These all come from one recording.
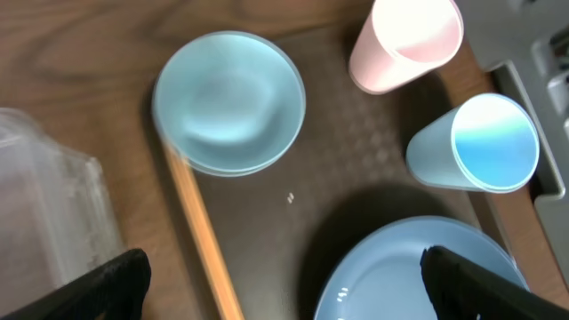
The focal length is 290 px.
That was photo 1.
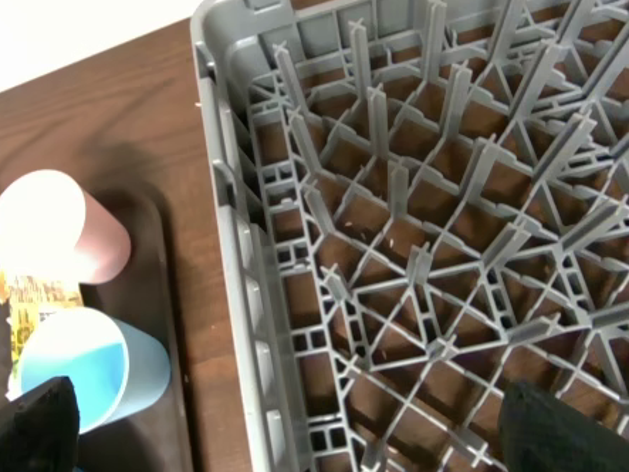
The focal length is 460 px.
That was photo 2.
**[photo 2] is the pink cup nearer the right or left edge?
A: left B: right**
A

